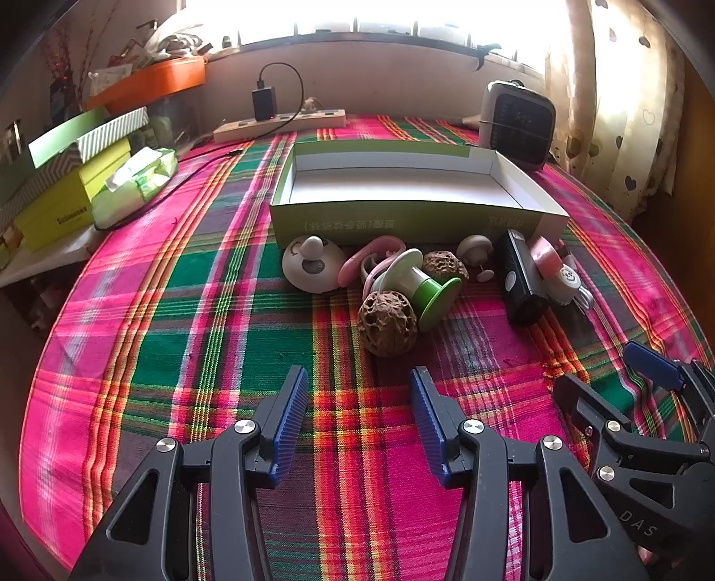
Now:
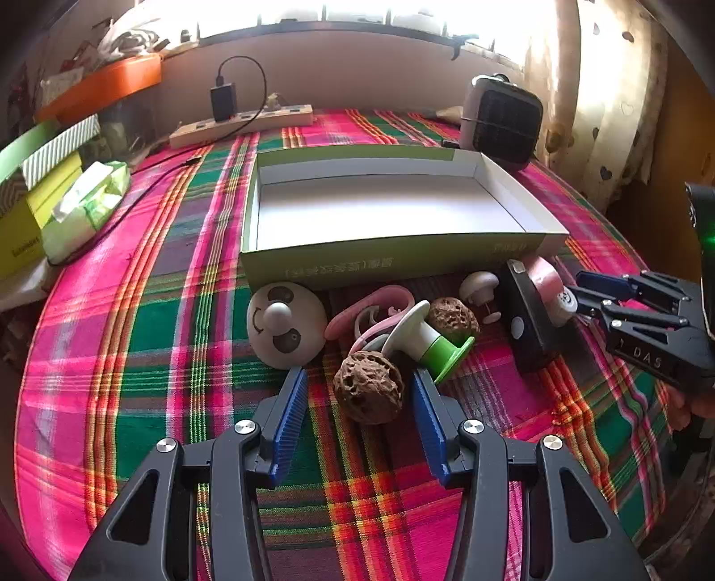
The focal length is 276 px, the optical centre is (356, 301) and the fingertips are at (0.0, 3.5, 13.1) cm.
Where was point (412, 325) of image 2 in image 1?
[404, 267]
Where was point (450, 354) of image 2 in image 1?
[436, 291]
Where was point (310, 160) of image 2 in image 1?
[340, 152]
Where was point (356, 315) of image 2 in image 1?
[363, 259]
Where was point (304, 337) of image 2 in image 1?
[327, 267]
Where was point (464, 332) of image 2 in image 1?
[451, 274]
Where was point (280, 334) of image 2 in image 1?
[310, 260]
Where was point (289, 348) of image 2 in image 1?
[315, 271]
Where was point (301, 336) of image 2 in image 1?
[325, 266]
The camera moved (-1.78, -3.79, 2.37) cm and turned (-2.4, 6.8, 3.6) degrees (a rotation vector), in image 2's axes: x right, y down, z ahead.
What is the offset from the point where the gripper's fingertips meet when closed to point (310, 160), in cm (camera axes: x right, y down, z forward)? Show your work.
In image 1: (340, 152)
Lens distortion: too large to triangulate
Estimated depth ≈ 22.8 cm
Right of the camera ≈ -4.2 cm
Down from the camera ≈ -13.0 cm
Offset = (right, down, depth) − fingertips = (-4.2, -13.0, 22.8) − (0.0, 3.5, 13.1) = (-4.2, -16.5, 9.7) cm
Would closing now pinch that exact spot? no
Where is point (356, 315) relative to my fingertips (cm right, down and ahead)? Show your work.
In image 1: (363, 259)
Lens distortion: small
With the camera's turn undone = (363, 259) rotated by (2.4, -6.8, -3.6) degrees = (327, 248)
Shift in y = 248 − 315 = -67 px
Pixels from centre = 248 − 301 = -53 px
Depth = (focal length × move down − pixels from centre × move ahead) ÷ shift = (276 × (-3.79) − (-53) × 2.37) ÷ (-67) = (-1046.04 − (-125.61)) ÷ (-67) = -920.43 ÷ (-67) = 13.7 cm
Right of the camera = (x − centre x) × depth ÷ focal length = (356 − 356) × 13.7 ÷ 276 = 0.0 cm
Down from the camera = (y − centre y) × depth ÷ focal length = (315 − 301) × 13.7 ÷ 276 = 0.7 cm
Offset = (right, down, depth) − fingertips = (0.0, 0.7, 13.7) − (0.0, 3.5, 13.1) = (0.0, -2.8, 0.6) cm
Would closing now pinch that exact spot? no
